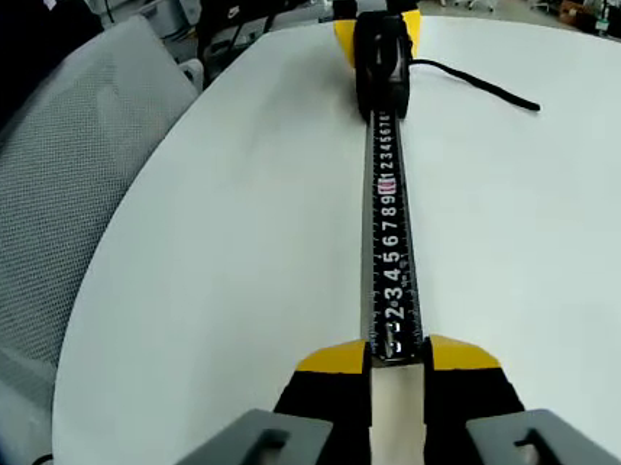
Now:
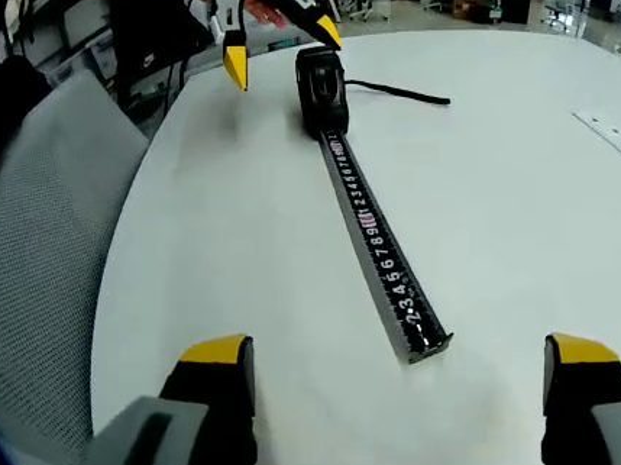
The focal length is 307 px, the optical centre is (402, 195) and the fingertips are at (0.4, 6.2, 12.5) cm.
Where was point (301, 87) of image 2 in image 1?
[357, 53]
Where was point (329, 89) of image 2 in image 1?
[385, 58]
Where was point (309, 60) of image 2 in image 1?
[369, 23]
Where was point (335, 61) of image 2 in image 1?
[398, 29]
